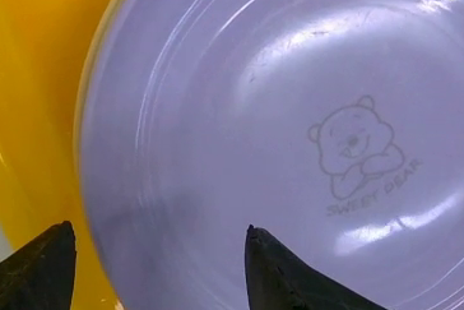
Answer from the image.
Which side of centre would the round lavender plastic plate at (338, 63) appear on in a copy of this photo wrongly mirrored left-to-right twice, right or left? Format: JSON
Answer: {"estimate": "right"}
If you guide a person facing the camera toward the round lavender plastic plate at (338, 63) by clock directions, with 12 straight ahead, is it closer to 3 o'clock or 9 o'clock? Format: JSON
Answer: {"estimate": "9 o'clock"}
